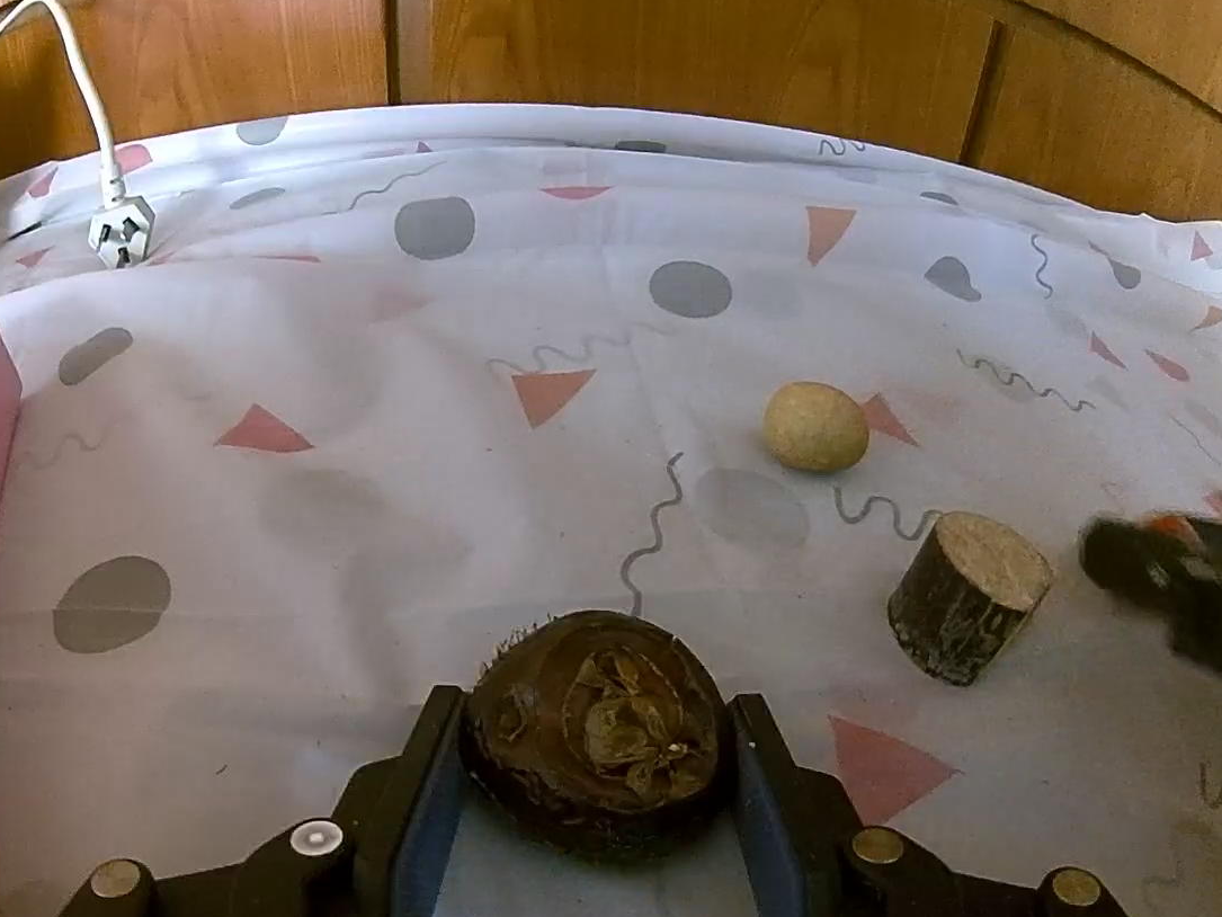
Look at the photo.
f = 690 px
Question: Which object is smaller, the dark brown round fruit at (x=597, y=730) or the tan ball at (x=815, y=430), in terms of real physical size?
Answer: The tan ball

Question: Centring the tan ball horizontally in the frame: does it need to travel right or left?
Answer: Left

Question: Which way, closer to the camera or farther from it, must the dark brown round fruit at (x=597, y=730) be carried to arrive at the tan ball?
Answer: Farther

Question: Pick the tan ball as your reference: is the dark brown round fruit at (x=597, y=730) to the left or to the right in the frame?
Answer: Left

